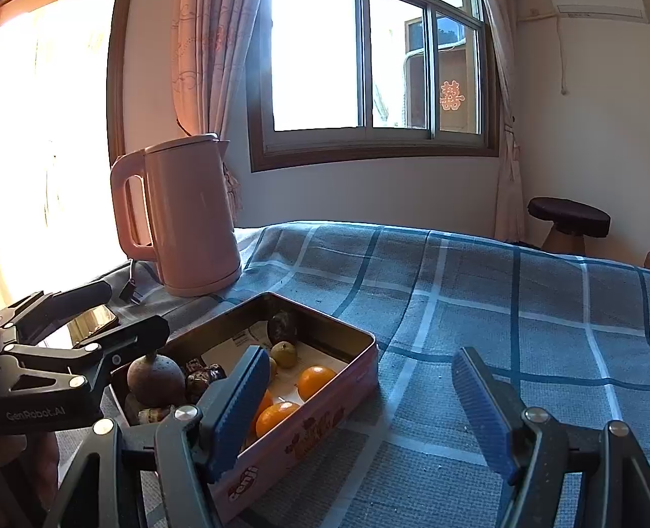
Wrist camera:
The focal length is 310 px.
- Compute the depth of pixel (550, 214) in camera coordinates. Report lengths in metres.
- Estimated at 1.560 m.
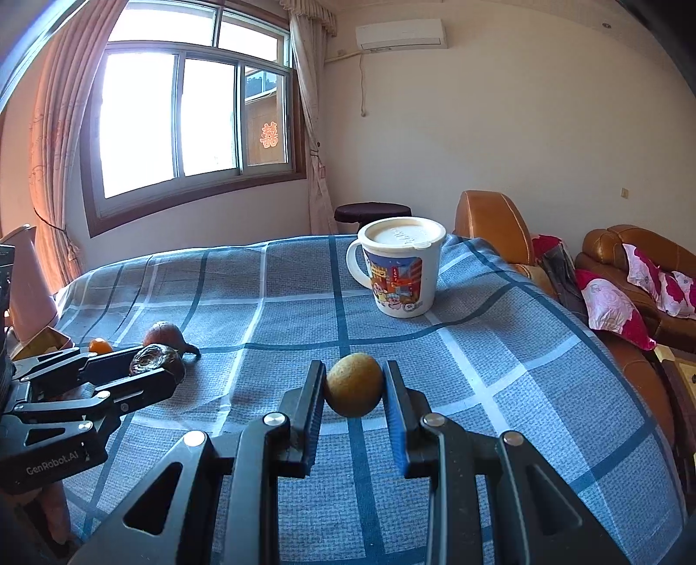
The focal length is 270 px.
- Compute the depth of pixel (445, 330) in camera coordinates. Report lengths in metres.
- Estimated at 0.266 m.
